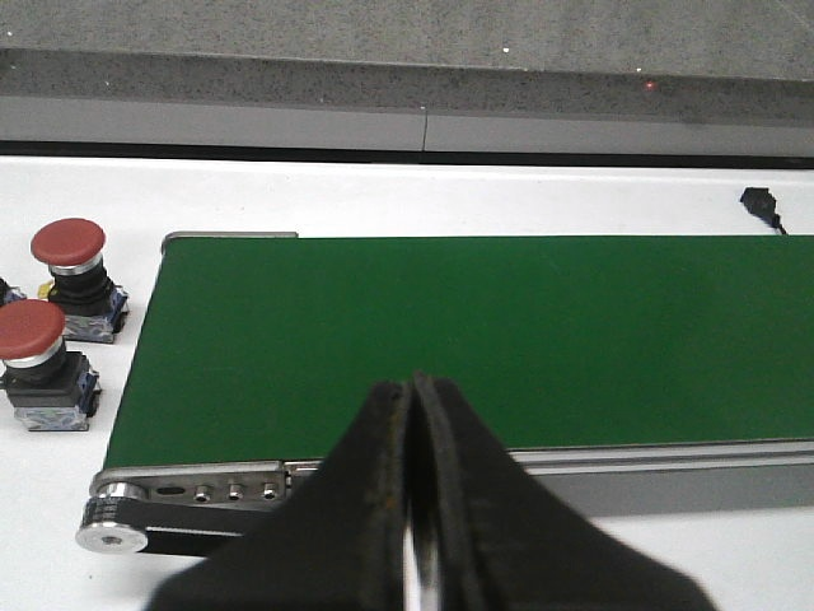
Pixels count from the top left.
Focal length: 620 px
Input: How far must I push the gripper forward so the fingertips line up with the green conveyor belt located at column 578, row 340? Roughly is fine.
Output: Around 8 in to go.
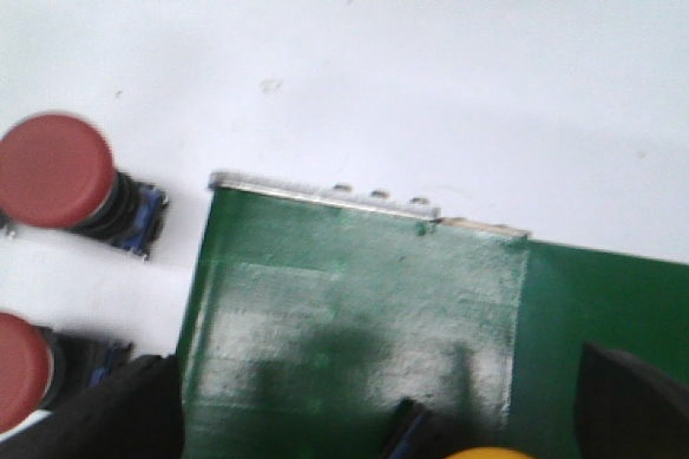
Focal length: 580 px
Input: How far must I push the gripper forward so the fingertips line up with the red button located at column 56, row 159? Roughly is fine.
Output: Around 4 in to go.
